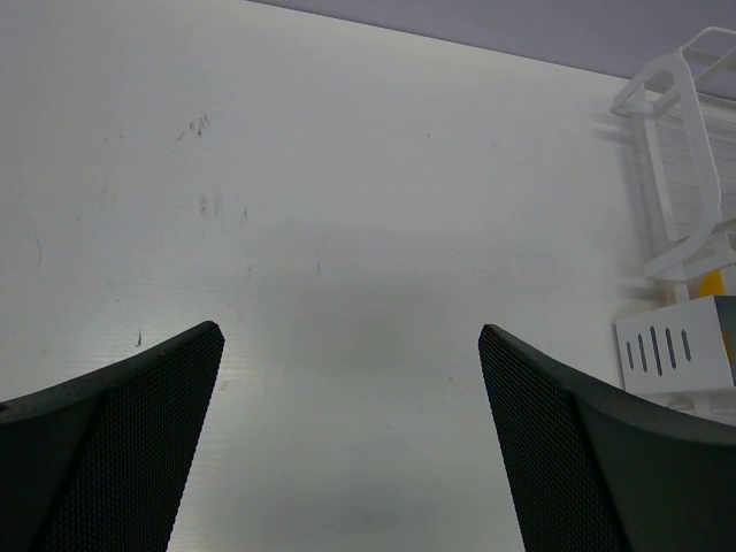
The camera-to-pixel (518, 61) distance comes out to 23 inches.
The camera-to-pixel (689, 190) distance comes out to 23 inches.
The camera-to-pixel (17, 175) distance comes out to 15 inches.
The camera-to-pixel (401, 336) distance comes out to 17 inches.
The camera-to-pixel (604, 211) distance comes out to 21 inches.
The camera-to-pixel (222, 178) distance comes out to 17 inches.
